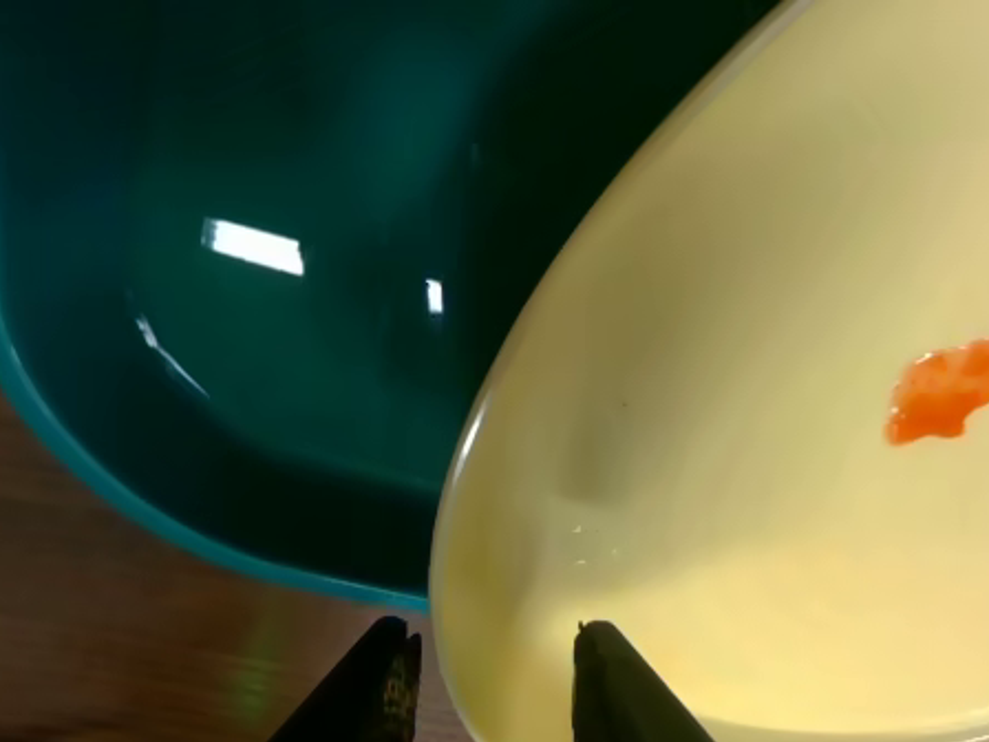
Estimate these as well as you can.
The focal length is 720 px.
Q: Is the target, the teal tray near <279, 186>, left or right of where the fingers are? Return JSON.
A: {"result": "left"}
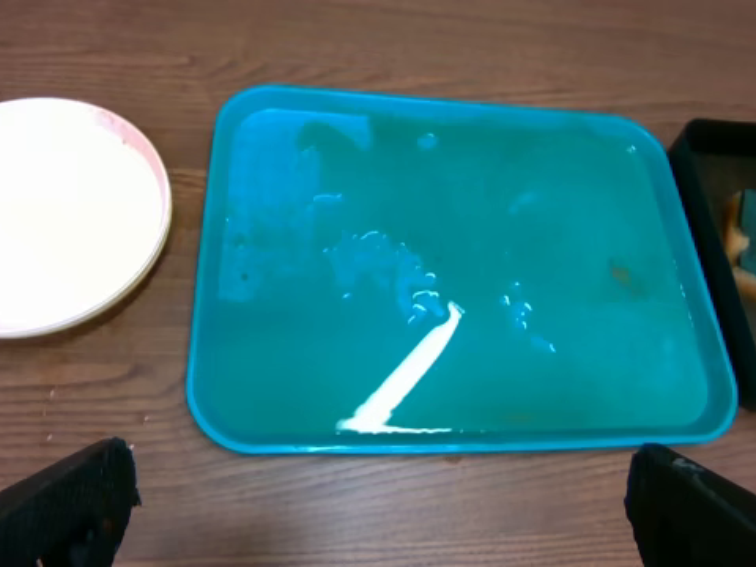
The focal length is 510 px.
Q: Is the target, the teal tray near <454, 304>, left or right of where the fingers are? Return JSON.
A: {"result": "right"}
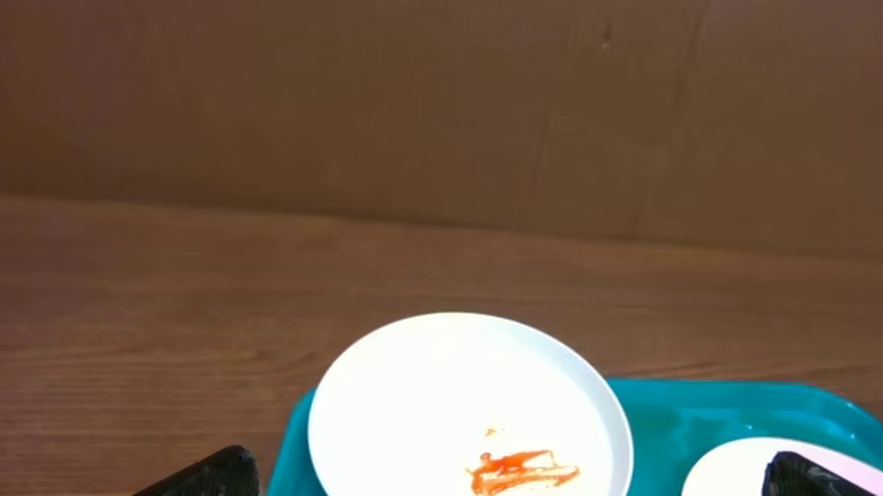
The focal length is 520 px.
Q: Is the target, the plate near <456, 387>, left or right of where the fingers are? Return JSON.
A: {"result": "left"}
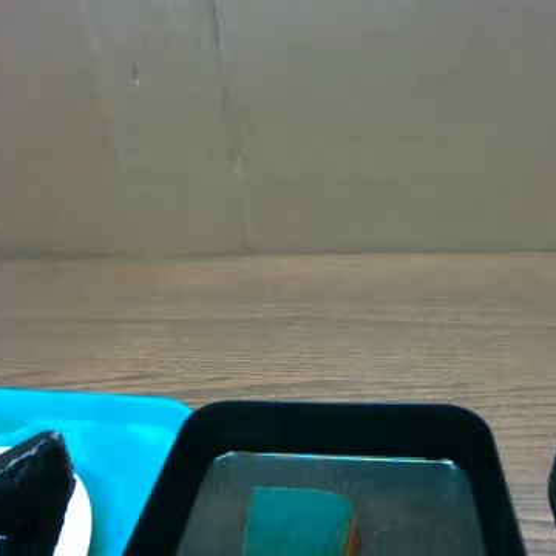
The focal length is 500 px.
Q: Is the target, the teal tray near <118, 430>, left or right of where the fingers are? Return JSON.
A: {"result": "left"}
